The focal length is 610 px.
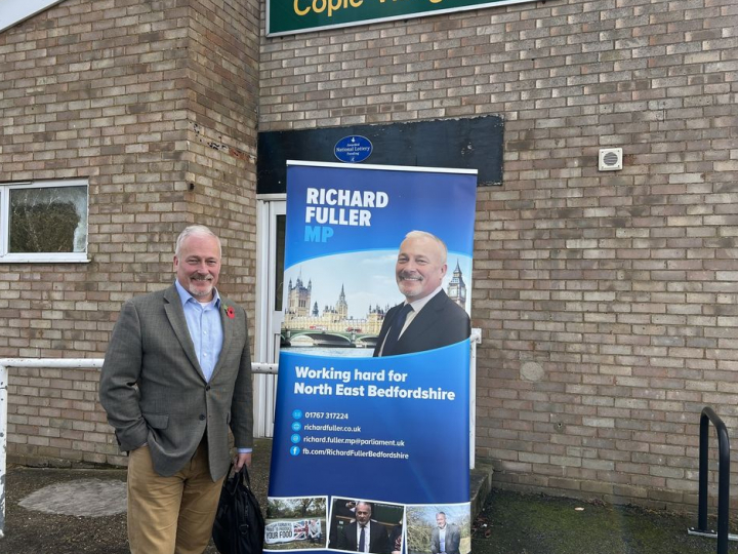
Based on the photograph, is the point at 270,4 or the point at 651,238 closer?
the point at 651,238

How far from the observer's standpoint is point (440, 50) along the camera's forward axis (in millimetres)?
4933

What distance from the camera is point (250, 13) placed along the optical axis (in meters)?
5.44

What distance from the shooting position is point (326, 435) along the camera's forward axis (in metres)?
2.99

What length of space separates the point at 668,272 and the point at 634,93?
51.7 inches

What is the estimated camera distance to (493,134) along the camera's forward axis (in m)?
4.78

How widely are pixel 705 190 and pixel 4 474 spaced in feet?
15.8

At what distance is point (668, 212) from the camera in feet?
14.3

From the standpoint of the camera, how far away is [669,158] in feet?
14.3

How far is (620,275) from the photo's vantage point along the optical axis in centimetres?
445

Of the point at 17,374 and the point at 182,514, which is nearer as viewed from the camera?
the point at 182,514

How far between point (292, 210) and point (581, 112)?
2632 millimetres

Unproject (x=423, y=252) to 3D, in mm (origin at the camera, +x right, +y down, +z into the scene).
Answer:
(267, -118, 2986)

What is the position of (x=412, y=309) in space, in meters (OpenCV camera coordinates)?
(0.21, 0.16, 2.98)

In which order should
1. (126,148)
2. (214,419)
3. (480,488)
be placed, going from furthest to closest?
1. (126,148)
2. (480,488)
3. (214,419)

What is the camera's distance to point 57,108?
5.17 meters

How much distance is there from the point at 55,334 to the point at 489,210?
12.2 ft

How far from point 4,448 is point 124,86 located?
2933mm

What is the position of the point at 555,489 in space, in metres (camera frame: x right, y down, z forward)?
(1.38, 1.58, 4.56)

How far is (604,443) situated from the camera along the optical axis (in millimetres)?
4470

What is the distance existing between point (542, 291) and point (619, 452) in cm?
128

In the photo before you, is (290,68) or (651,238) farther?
(290,68)

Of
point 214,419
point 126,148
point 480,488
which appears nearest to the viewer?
point 214,419
